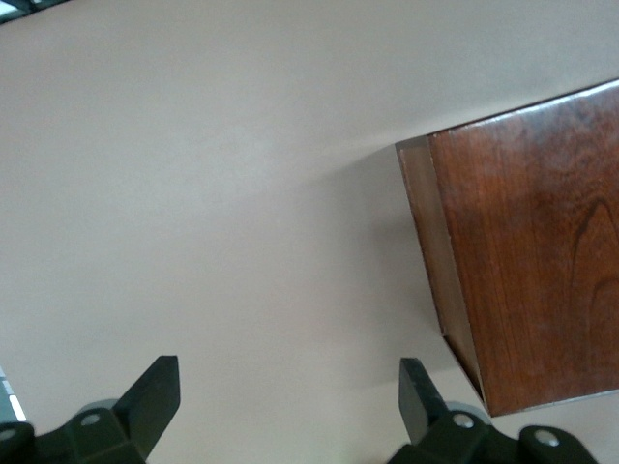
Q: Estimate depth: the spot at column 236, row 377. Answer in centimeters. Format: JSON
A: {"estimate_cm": 69.8}
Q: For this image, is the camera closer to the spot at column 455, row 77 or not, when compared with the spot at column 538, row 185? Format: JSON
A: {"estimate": false}
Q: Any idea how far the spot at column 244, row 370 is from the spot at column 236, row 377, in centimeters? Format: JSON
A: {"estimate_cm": 2.1}
